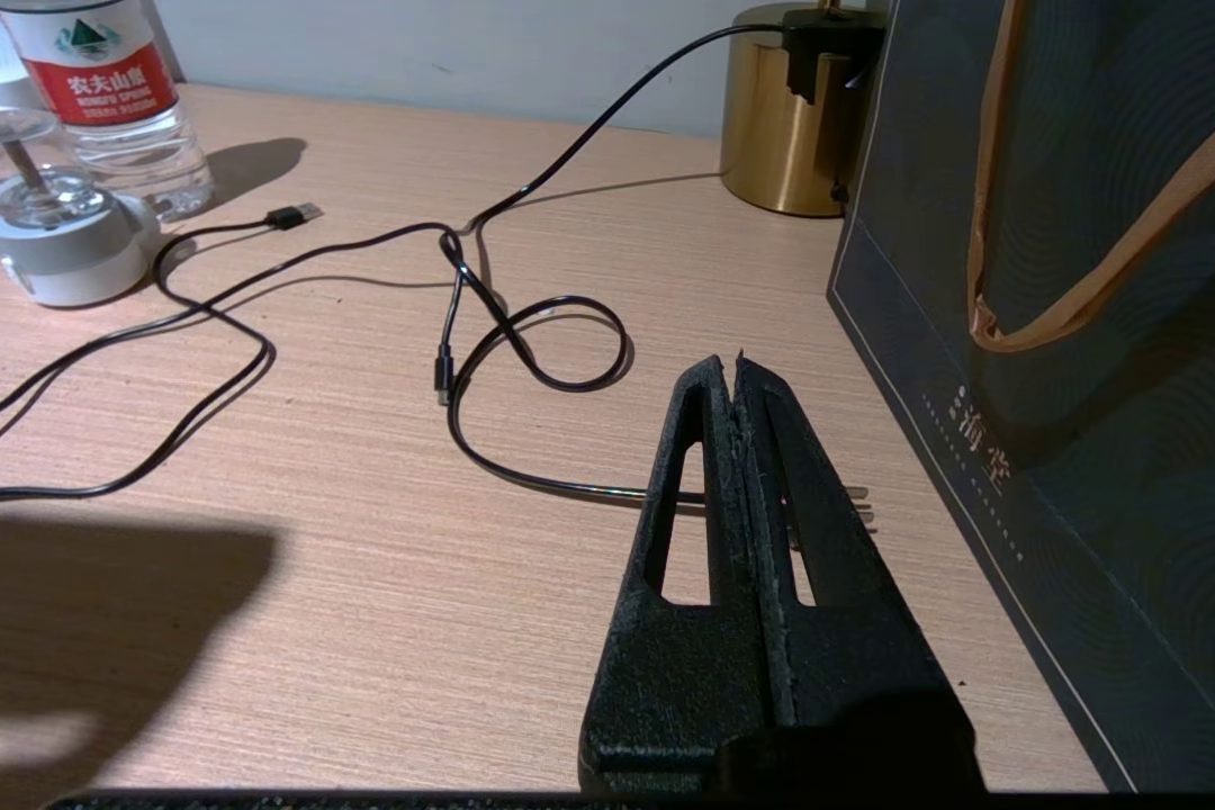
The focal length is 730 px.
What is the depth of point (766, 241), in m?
0.454
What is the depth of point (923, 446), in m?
0.316
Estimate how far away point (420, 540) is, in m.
0.284
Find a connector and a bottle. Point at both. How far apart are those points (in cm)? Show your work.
Connector: at (288, 217), depth ~ 45.0 cm
Bottle: at (83, 41), depth ~ 37.9 cm
Gap across the image ~ 10.3 cm
Depth gap = 45.0 - 37.9 = 7.1 cm
Total distance = sqrt(gap across the image**2 + depth gap**2) = sqrt(10.3**2 + 7.1**2) = 12.5 cm
